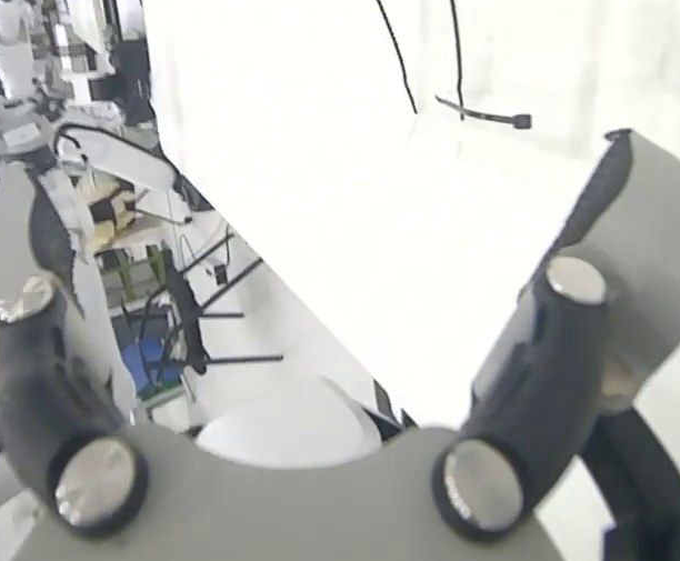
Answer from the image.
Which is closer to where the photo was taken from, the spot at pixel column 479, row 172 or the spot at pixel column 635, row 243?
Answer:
spot at pixel column 635, row 243
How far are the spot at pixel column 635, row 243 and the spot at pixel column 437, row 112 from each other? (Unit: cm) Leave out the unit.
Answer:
17
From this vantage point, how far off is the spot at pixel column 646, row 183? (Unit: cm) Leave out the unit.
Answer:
9
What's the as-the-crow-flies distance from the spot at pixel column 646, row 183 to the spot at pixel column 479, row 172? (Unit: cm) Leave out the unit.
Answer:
15
